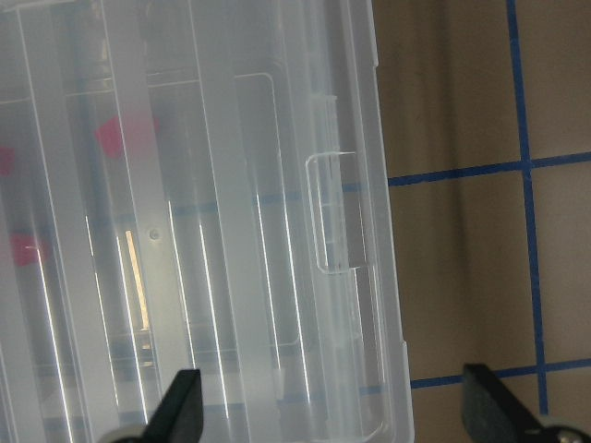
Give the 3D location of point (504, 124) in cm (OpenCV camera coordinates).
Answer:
(22.8, -10.7, 47.2)

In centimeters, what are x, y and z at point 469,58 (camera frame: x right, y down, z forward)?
(18.7, -17.7, 46.6)

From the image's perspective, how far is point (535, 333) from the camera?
49.4cm

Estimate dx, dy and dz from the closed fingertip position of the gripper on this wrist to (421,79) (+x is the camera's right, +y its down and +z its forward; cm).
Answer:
(12.4, -21.2, 30.8)

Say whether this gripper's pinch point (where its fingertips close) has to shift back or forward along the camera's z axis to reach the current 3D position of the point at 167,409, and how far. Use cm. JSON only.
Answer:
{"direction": "back", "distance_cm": 4.2}

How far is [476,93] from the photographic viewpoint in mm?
470

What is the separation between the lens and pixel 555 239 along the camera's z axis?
1.586 ft

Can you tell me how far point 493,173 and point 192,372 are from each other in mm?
432

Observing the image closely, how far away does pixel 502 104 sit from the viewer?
1.543 ft

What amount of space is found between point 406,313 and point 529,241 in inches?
6.30

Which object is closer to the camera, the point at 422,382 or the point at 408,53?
the point at 408,53

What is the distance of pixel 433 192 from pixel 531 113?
13.6cm

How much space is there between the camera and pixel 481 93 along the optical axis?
469 mm

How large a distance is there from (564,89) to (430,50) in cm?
15.4

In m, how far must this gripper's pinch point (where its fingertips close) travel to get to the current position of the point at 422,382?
0.390

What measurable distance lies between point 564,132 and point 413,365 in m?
0.311

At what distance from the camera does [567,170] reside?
18.74 inches

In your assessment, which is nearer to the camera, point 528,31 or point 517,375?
point 528,31

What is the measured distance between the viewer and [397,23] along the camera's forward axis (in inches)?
18.23

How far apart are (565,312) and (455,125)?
0.818 feet

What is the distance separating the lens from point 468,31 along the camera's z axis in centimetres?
46.3

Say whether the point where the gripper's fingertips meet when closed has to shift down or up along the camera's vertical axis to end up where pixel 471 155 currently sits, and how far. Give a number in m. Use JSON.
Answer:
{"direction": "up", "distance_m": 0.131}

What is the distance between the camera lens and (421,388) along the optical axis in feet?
1.648

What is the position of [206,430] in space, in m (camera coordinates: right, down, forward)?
(-0.083, 0.191, 0.391)
